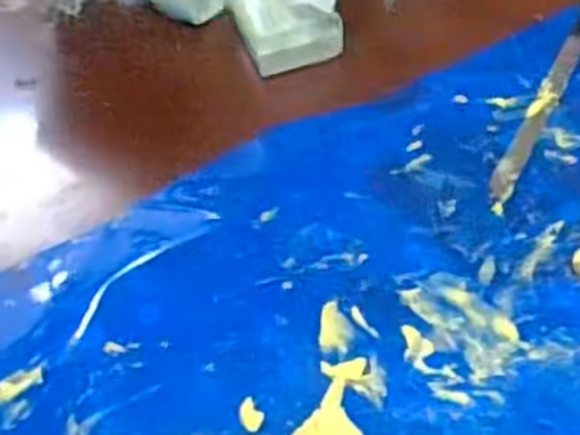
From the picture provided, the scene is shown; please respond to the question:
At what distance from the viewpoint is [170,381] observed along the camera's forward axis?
625 millimetres

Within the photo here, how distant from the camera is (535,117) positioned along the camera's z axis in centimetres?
76.1

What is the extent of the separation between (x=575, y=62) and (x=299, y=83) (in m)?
0.345

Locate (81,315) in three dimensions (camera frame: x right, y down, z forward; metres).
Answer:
(-0.162, 0.077, 0.666)

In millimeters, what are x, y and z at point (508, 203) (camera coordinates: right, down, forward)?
(188, -12, 697)

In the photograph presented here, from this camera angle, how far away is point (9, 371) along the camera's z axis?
643mm

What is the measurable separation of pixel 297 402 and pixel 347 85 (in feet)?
1.742

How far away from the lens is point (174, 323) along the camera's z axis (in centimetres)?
65.7

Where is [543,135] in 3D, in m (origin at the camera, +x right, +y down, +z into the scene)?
(0.236, -0.077, 0.745)

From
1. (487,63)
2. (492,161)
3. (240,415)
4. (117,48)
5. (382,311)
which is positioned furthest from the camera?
(117,48)

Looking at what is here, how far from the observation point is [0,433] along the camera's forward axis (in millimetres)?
608

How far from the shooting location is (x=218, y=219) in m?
0.716

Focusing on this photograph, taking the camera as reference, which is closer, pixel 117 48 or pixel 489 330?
pixel 489 330

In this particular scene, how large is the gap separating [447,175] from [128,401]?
0.330 m

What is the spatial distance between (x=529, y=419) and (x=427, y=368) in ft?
0.264

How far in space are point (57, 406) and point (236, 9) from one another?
462 millimetres

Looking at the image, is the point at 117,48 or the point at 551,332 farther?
the point at 117,48

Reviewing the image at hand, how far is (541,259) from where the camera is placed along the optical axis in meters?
0.652

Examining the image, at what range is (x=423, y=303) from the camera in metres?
0.641

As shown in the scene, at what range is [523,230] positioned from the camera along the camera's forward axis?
677mm

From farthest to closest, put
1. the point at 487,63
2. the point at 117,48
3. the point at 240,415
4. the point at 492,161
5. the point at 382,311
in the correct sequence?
the point at 117,48 > the point at 487,63 > the point at 492,161 > the point at 382,311 > the point at 240,415

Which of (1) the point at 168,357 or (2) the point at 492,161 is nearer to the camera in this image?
(1) the point at 168,357

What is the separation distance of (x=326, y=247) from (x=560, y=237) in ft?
0.642
